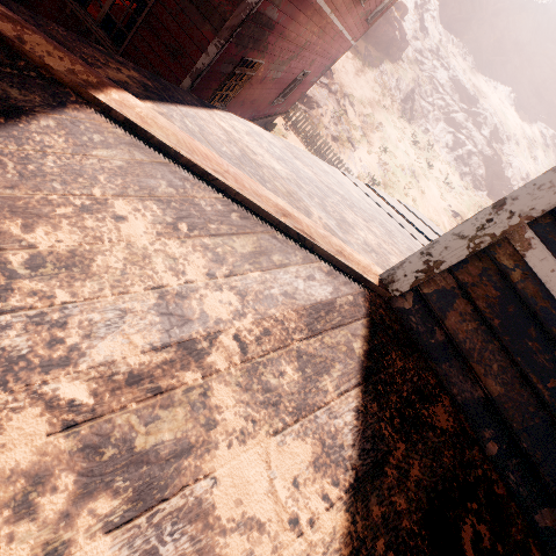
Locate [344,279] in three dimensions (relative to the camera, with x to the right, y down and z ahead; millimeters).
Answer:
(390, 0, 2250)

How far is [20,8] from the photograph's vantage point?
78.8 inches

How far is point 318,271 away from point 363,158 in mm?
24034

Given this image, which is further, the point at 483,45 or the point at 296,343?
the point at 483,45

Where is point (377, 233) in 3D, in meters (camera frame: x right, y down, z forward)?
(0.96, -0.44, 3.64)

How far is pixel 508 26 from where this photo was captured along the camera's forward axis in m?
47.3

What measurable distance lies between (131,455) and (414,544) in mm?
1181

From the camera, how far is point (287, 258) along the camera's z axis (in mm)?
2036

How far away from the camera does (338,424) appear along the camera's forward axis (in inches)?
65.0

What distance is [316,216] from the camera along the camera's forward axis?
2.71m

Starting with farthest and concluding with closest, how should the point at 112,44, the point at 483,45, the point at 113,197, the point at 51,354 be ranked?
the point at 483,45 > the point at 112,44 > the point at 113,197 > the point at 51,354

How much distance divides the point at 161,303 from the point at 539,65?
67.3 meters

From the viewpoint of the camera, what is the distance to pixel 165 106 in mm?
2388

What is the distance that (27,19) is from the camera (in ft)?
6.38

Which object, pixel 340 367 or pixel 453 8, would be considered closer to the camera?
pixel 340 367

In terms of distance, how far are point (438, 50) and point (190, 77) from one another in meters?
44.4

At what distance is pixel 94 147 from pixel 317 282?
1.31 metres

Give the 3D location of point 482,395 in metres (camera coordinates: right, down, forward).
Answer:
(1.12, 0.64, 2.16)

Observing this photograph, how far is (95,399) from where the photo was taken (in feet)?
3.76

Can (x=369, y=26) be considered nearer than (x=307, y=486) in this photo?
No

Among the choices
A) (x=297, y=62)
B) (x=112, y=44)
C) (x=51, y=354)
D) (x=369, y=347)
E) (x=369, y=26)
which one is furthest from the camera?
(x=369, y=26)

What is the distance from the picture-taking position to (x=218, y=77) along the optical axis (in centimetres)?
709

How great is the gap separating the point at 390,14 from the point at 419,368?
37.9 meters
